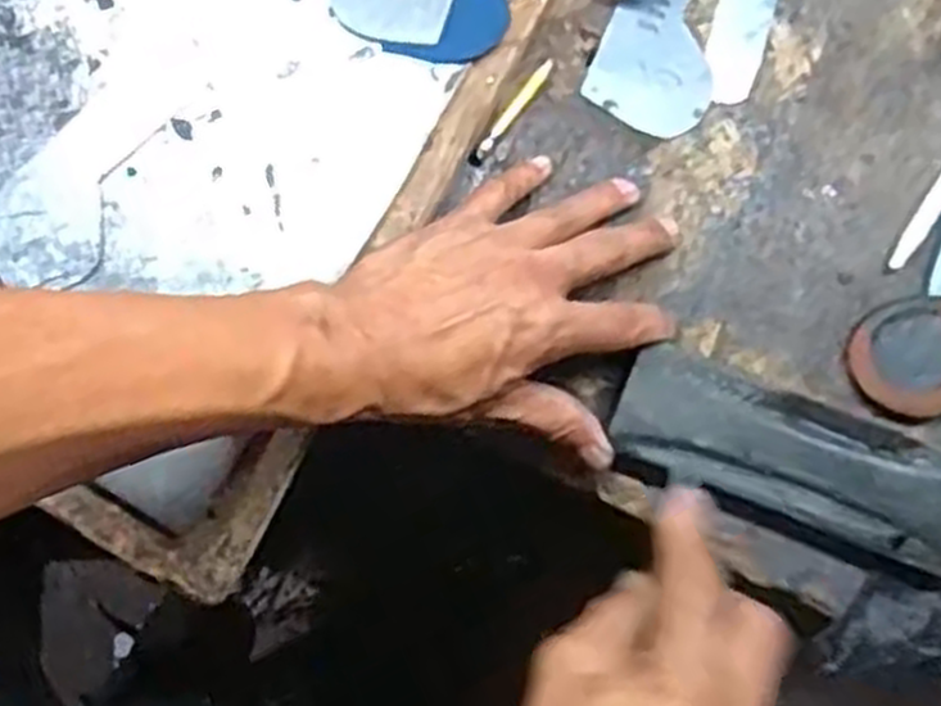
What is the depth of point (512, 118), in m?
0.479
